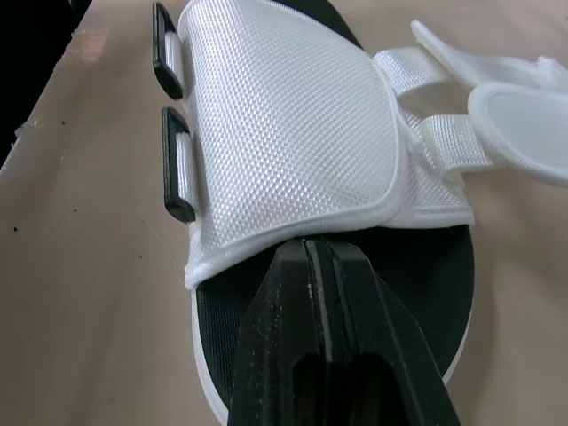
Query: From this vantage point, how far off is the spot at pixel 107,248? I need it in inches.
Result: 5.5 in
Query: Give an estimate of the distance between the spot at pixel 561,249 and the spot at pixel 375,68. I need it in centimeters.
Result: 10.4 cm
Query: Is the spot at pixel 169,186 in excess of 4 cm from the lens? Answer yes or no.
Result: yes
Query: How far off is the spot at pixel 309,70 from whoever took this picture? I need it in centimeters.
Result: 11.7 cm
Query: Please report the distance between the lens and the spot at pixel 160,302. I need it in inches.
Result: 5.0 in
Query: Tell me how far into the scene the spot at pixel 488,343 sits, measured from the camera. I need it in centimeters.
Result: 11.5 cm
